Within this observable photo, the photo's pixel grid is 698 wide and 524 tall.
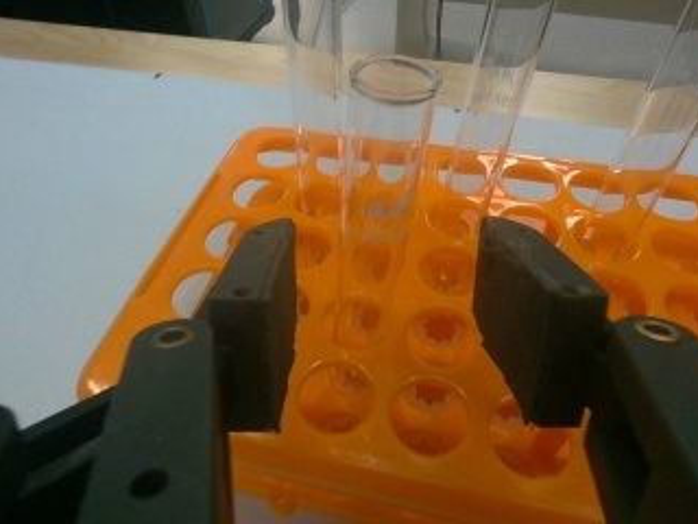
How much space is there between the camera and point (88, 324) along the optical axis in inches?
7.36

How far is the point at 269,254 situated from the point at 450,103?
0.272 metres

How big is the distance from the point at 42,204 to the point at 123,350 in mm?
157

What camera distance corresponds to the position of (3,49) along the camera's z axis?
40.2cm

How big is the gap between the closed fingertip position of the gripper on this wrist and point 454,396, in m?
0.030

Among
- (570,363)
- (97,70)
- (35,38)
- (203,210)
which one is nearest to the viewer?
(570,363)

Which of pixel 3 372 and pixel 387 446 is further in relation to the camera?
pixel 3 372

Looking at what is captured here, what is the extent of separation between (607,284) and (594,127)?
172 millimetres

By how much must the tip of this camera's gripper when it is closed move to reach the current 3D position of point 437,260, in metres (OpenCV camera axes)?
(0.017, -0.007, 0.029)

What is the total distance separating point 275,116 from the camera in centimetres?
28.3

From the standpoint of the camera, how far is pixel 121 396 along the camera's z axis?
0.061 metres

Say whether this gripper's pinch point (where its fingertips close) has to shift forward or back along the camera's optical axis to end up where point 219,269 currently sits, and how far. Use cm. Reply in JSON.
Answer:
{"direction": "forward", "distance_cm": 2.8}

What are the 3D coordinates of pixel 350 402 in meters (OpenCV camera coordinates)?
(0.000, 0.033, 0.113)

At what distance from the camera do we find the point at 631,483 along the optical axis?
66 millimetres

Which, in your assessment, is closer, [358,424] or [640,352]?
[640,352]

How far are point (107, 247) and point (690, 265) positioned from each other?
0.224 m

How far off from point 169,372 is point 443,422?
67 mm

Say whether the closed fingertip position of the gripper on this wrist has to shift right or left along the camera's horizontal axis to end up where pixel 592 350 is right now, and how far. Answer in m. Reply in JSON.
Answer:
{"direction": "right", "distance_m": 0.029}

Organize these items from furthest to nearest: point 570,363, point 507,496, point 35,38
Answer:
point 35,38
point 507,496
point 570,363

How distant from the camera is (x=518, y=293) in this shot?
3.31 inches

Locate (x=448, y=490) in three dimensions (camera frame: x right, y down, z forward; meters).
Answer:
(0.021, 0.048, 0.100)

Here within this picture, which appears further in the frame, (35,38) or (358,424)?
(35,38)

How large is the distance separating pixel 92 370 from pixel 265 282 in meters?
0.060

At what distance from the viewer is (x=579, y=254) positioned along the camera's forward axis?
139mm

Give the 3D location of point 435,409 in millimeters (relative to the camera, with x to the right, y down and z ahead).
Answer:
(20, 35, 112)

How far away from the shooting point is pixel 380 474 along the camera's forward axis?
10.2 centimetres

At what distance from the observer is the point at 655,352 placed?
0.066m
